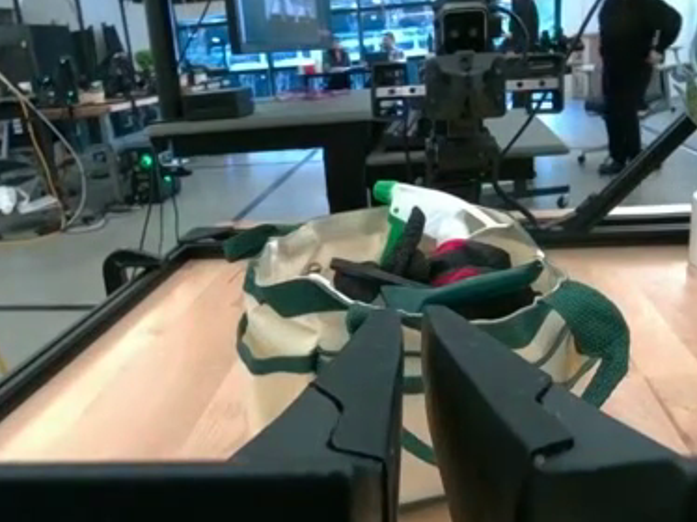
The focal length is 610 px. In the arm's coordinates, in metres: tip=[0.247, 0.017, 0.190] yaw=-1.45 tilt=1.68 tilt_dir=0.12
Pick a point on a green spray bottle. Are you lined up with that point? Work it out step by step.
Green spray bottle: at (446, 224)
Where the gripper would land if lowered straight down: below the image
Gap right in the image ≈ 0.043 m
Gap up in the image ≈ 0.257 m
Image right, in the arm's axes = (cos(yaw), sin(yaw)) = (cos(-1.45), sin(-1.45)) = (0.121, -0.993)
Image up, in the arm's axes = (-sin(yaw), cos(yaw)) = (0.993, 0.121)
Move = gap right × image right + gap up × image up = 0.043 × (0.121, -0.993) + 0.257 × (0.993, 0.121) = (0.260, -0.012) m
New position = tip + move = (0.247, 0.017) + (0.260, -0.012) = (0.507, 0.005) m
Distance to move = √(0.260² + (-0.012)²) = 0.260 m
Lined up (within 0.02 m)? 0.260 ≥ 0.02, so no
